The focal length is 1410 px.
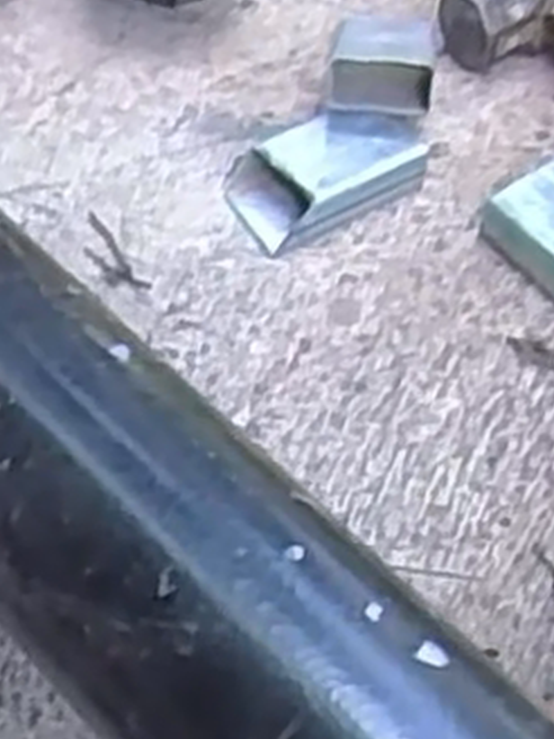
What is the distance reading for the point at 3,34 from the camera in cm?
59.7

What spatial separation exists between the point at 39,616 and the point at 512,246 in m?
0.262

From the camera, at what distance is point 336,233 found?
1.716 ft

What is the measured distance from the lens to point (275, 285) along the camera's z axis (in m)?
0.512

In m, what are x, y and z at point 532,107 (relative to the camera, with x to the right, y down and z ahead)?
(0.100, -0.101, 0.565)

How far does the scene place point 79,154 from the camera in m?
0.556

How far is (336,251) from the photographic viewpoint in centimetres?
52.2

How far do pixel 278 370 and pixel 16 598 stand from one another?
0.640 ft

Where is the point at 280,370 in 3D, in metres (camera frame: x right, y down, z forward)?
(0.001, 0.001, 0.487)

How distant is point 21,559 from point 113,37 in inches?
13.58

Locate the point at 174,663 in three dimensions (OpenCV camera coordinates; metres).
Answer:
(-0.021, 0.060, 0.282)

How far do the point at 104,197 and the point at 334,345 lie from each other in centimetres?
11.1

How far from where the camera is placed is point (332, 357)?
49.1 cm

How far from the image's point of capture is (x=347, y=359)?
1.604 ft

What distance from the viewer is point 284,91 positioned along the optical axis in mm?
574

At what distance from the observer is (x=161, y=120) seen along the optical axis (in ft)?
1.859
